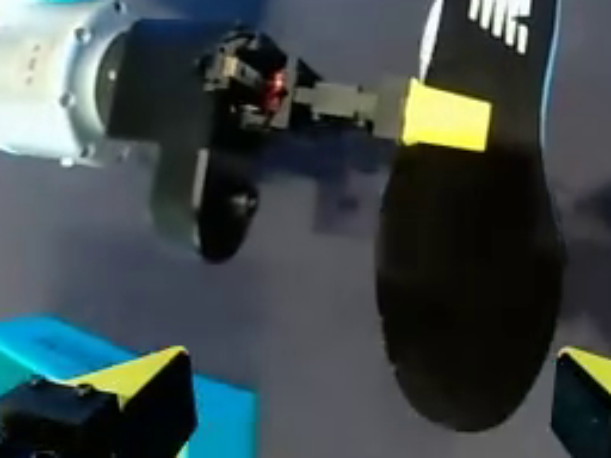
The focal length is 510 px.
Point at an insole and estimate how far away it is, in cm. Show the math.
Position in the image: (473, 203)
Endpoints: (387, 182), (545, 182)
Apparent size = 545 - 387 = 158 px
Physical size ~ 7.2 cm
Distance from the camera = focal length * physical size / apparent size = 510 * 7.2 / 158 = 23.2 cm
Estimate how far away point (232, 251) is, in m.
0.242
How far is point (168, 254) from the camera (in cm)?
54.9
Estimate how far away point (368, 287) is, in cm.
48.4
